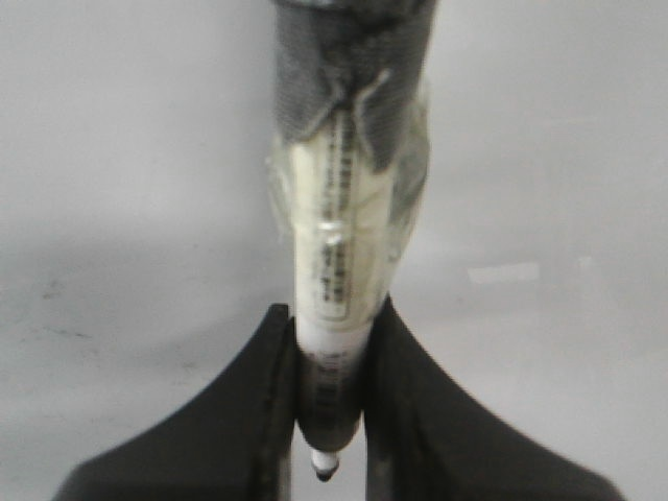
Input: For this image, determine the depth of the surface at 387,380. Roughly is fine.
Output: 4 inches
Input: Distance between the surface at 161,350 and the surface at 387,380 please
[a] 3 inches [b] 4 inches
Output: a
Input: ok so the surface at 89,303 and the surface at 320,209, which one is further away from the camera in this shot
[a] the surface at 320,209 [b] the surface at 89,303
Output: b
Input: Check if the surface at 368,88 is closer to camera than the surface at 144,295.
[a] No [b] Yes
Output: b
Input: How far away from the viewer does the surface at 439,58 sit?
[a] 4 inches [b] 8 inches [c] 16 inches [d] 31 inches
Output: a
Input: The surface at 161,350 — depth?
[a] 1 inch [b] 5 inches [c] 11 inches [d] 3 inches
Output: b
